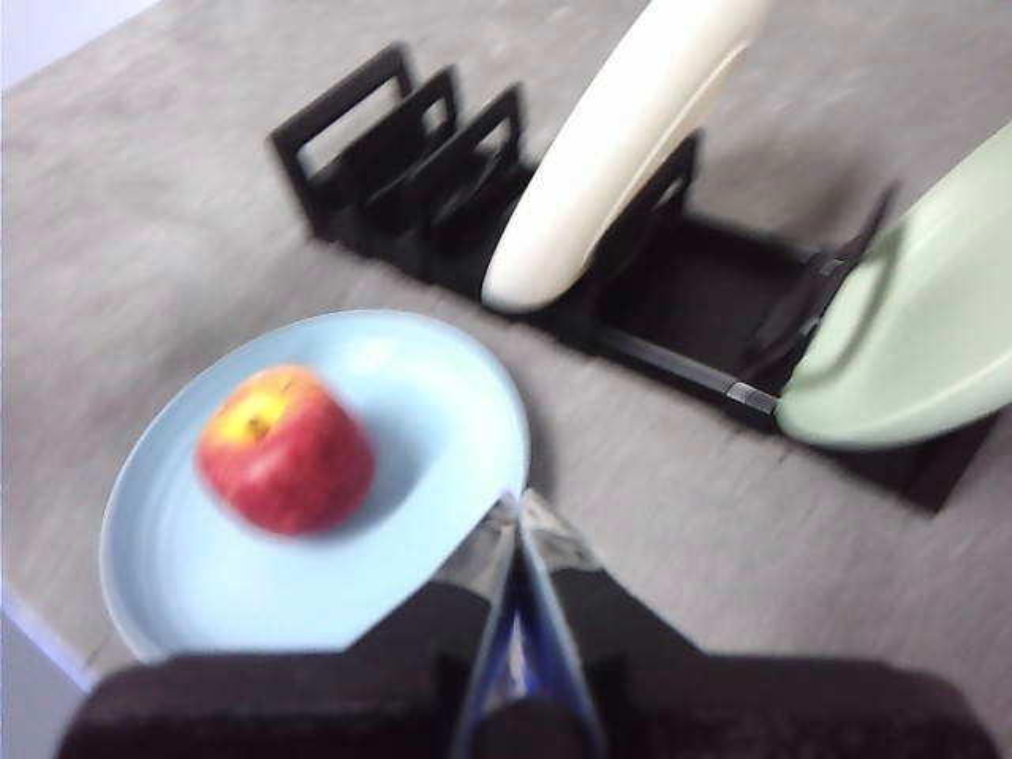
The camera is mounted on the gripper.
Side to side, the width of the apple at (286, 457) is about 7.4 centimetres.
Relative to the camera, the plate at (195, 581) sits at a depth of 33.3 centimetres.
The depth of the apple at (286, 457) is 29.0 centimetres.
